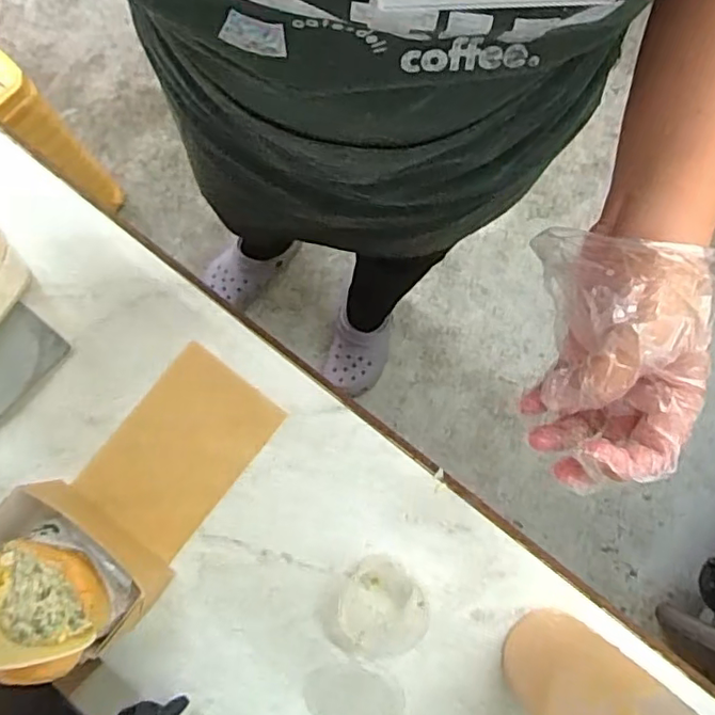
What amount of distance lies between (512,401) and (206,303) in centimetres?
82.5

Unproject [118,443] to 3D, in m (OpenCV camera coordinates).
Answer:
(-0.183, 0.066, 0.471)

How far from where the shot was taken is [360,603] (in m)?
0.451

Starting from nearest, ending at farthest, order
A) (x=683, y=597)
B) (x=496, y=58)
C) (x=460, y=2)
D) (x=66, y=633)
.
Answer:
(x=460, y=2) < (x=496, y=58) < (x=66, y=633) < (x=683, y=597)

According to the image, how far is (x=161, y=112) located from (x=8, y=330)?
0.946 metres

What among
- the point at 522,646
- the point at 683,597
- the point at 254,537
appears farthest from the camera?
the point at 683,597

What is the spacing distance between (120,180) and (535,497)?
3.325ft

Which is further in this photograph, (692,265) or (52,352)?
(52,352)

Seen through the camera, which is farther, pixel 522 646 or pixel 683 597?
pixel 683 597

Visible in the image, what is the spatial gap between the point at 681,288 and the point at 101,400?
0.406m

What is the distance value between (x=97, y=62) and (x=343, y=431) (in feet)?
3.862

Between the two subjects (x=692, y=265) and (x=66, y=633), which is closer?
(x=692, y=265)

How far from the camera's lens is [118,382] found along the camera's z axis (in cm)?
48.3

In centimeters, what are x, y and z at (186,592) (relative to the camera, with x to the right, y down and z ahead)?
(-12.7, 17.4, 45.3)

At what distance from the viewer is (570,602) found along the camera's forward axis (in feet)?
1.474

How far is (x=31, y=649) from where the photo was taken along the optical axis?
0.352 metres

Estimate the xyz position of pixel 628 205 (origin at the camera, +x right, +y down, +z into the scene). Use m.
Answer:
(0.128, -0.072, 0.291)

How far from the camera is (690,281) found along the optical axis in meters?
0.267

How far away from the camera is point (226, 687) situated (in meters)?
0.438

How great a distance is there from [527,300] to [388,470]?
31.76 inches

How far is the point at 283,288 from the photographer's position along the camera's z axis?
3.885 ft

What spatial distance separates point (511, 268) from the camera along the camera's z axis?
1207mm

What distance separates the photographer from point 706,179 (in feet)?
0.898
